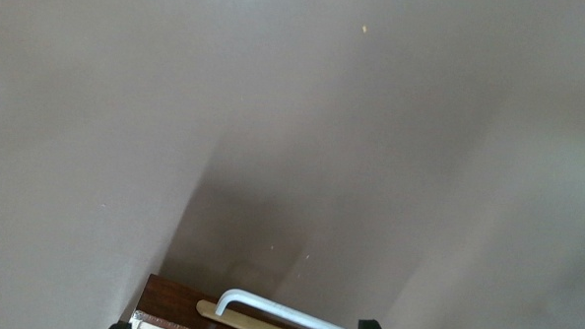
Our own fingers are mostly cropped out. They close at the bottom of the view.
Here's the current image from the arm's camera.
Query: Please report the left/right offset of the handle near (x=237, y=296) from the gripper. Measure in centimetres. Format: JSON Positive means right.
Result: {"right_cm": -2.4}
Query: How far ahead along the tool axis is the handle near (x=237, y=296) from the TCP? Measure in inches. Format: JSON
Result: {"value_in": 9.3}
